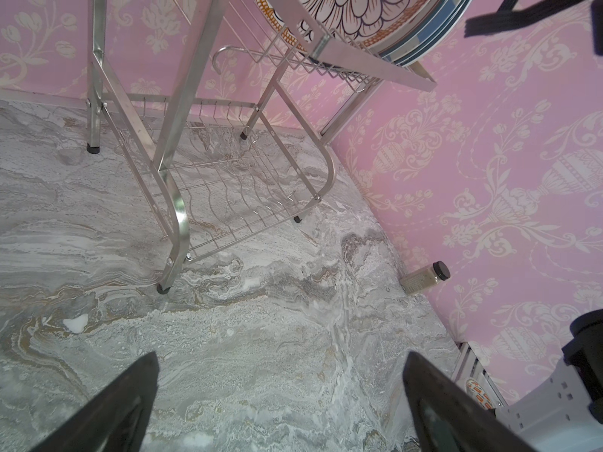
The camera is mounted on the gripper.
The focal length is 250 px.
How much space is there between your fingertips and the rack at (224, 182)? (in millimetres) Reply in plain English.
The distance separating the rack at (224, 182) from the fingertips is 439 millimetres.
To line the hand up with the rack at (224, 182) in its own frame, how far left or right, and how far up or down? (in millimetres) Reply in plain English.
To center the rack at (224, 182) on the tool axis, the gripper moves 105 millimetres to the left and 73 millimetres down.
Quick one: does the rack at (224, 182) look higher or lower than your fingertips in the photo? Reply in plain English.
The rack at (224, 182) is higher in the photo.
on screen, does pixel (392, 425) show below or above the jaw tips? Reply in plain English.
In the image, pixel (392, 425) is below the jaw tips.
